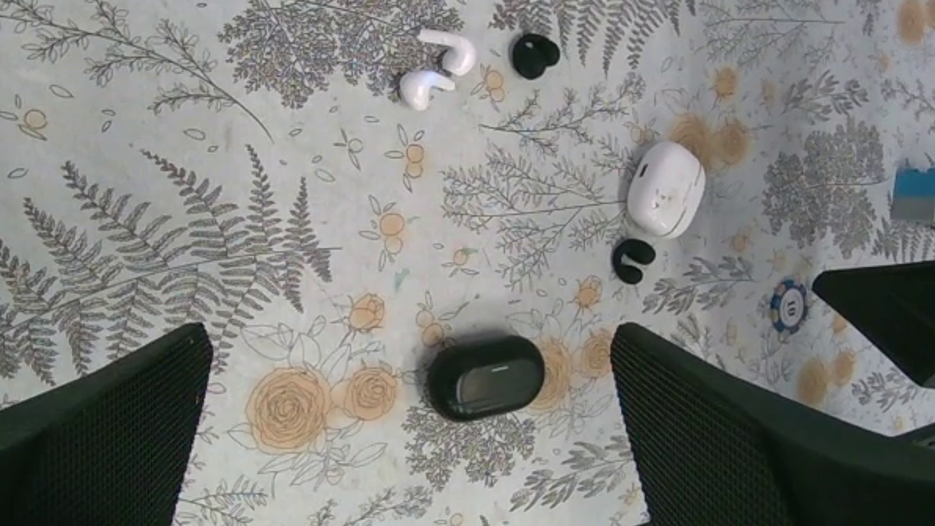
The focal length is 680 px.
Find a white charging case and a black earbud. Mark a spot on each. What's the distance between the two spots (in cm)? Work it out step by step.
White charging case: at (667, 184), depth ~ 38.5 cm
Black earbud: at (629, 247), depth ~ 39.5 cm
Offset across the image ~ 4.0 cm
Depth offset = 39.5 - 38.5 = 1.0 cm
Straight-line distance = sqrt(offset across the image**2 + depth offset**2) = sqrt(4.0**2 + 1.0**2) = 4.1 cm
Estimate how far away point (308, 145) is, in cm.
30.6
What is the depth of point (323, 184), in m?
0.31
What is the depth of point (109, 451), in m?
0.10
